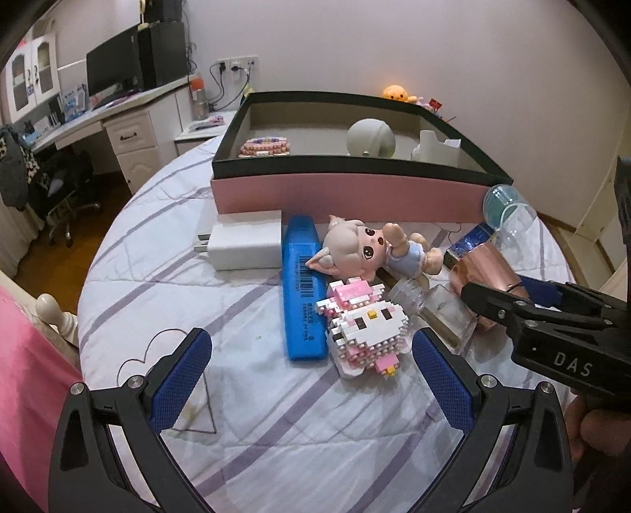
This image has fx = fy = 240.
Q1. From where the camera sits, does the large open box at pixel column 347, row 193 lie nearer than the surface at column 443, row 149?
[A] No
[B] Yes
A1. B

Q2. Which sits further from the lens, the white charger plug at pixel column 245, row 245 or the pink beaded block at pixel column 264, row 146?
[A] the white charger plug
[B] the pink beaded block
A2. B

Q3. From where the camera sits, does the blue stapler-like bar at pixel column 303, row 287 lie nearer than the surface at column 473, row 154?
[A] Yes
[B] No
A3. A

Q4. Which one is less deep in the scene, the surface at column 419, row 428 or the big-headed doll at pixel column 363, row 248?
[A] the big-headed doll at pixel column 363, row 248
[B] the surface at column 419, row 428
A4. B

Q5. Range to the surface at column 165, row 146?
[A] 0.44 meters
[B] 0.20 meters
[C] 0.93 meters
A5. C

